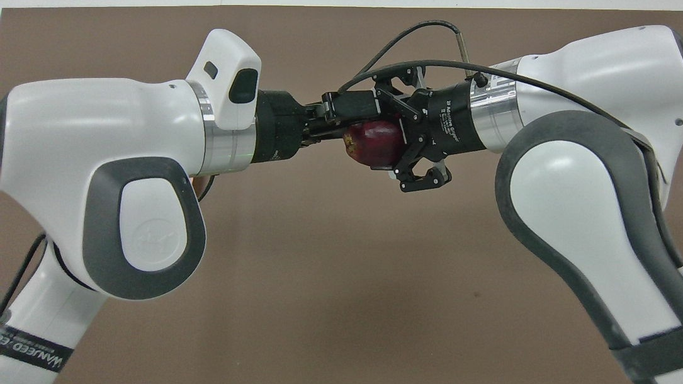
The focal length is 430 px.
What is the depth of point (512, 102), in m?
0.39
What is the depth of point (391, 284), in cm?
85.3
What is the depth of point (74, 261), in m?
0.32
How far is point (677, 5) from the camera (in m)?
0.94
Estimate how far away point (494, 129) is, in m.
0.41
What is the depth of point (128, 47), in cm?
92.0
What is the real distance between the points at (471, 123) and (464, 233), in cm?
45.7
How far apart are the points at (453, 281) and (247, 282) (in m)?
0.41
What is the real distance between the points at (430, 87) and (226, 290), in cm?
57.9
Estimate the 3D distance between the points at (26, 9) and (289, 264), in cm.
80.1
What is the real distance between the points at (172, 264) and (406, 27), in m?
0.74
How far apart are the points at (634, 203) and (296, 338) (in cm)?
72.6
